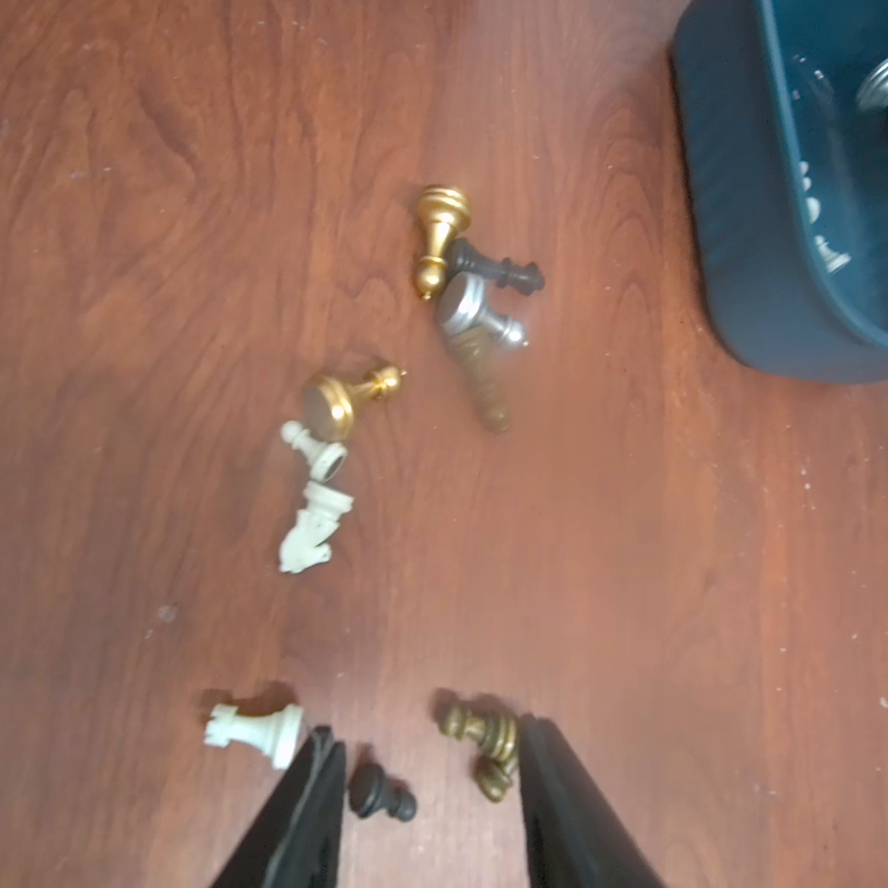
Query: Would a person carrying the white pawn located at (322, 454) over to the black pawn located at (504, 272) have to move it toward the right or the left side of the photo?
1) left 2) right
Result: 2) right
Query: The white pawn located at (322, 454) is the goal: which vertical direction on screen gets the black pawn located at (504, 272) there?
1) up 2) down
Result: 2) down
